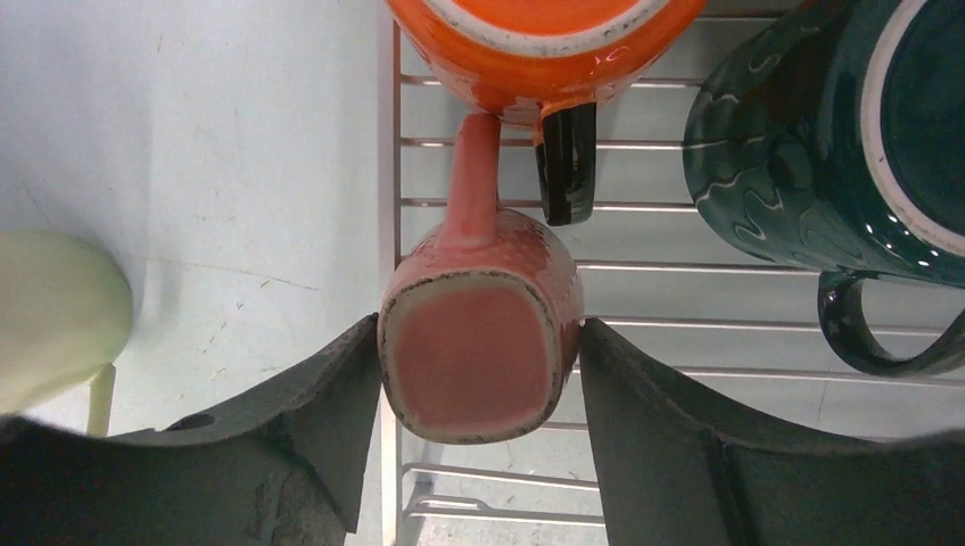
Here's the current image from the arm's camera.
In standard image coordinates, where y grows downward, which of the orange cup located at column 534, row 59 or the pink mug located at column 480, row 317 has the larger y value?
the pink mug
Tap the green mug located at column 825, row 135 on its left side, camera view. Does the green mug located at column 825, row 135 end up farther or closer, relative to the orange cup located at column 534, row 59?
farther
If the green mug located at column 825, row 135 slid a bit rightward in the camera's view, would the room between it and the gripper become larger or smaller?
larger
